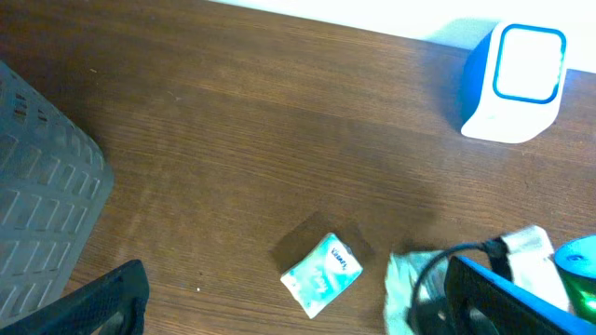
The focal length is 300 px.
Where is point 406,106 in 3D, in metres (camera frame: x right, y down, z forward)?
(0.148, -0.085, 0.415)

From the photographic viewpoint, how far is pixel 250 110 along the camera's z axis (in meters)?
0.404

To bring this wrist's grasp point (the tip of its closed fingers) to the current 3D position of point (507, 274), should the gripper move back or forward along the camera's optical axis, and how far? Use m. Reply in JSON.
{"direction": "forward", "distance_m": 0.144}

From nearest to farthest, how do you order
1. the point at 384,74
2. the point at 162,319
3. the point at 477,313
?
the point at 477,313 < the point at 162,319 < the point at 384,74

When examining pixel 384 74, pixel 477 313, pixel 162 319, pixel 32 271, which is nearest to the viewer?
pixel 477 313

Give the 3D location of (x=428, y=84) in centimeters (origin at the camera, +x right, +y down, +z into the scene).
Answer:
(18.4, -11.9, 42.7)

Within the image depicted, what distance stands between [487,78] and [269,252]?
1.068 feet

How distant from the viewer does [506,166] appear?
0.394m

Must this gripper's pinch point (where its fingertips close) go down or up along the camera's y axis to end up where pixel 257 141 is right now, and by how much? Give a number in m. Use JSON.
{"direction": "up", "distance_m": 0.068}

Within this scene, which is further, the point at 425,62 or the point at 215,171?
the point at 425,62

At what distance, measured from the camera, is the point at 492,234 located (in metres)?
0.367

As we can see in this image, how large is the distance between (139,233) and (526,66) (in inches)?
19.33

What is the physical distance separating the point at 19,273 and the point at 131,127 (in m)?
0.201

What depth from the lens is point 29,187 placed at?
0.233 meters

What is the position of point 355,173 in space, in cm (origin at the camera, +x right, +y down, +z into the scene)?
(7.1, 0.7, 38.3)

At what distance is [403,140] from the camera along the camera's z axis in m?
0.399

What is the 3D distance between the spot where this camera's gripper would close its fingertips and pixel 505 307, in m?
0.055

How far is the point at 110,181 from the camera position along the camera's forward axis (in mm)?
358

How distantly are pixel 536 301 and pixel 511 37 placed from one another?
38.6 cm

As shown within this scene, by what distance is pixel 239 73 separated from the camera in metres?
0.420

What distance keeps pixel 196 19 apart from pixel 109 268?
0.356 m

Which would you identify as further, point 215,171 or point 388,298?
point 215,171

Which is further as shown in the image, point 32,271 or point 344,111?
point 344,111

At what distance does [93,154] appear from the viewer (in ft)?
1.049

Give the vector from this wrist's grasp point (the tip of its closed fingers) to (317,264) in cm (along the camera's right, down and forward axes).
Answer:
(2.0, 6.8, 22.3)

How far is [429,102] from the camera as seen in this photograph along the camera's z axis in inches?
16.44

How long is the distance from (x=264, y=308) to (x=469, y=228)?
26.2 centimetres
